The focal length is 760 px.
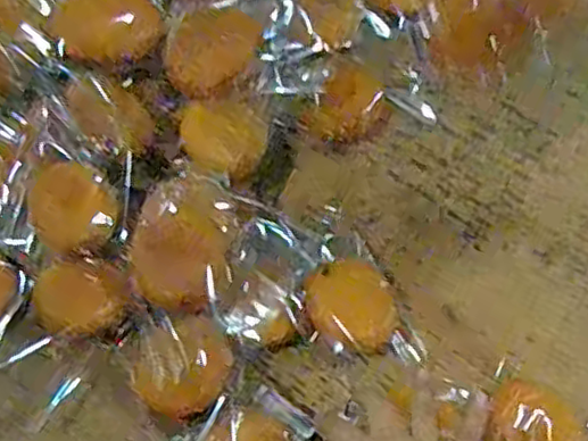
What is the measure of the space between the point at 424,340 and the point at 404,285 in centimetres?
5.3

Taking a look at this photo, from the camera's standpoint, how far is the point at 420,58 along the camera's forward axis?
80.3 cm

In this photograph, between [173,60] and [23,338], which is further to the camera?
[173,60]

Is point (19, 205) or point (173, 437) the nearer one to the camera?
point (173, 437)

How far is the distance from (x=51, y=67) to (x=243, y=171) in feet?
0.639

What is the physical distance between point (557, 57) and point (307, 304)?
395mm

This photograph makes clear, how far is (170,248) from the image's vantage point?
2.119 feet

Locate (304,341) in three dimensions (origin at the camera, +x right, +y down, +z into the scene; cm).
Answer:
(0.8, 10.3, 64.1)

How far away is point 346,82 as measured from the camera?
76.9cm

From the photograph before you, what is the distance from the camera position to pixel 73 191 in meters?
0.657

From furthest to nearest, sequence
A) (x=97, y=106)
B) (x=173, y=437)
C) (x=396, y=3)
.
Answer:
(x=396, y=3)
(x=97, y=106)
(x=173, y=437)

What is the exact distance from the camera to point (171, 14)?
0.741 m

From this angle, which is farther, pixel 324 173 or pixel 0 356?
pixel 324 173

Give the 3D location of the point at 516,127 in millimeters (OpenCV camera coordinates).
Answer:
(221, -91, 779)

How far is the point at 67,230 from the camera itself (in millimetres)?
660

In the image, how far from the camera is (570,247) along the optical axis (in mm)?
710

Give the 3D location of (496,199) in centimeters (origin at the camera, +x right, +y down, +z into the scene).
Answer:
(19.0, -1.9, 73.2)

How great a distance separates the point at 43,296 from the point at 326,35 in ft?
1.246

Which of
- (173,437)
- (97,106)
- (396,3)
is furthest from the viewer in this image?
(396,3)

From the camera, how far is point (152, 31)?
0.725 m

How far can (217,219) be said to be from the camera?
649 mm

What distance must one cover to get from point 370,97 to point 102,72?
258mm

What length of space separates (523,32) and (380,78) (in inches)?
7.15
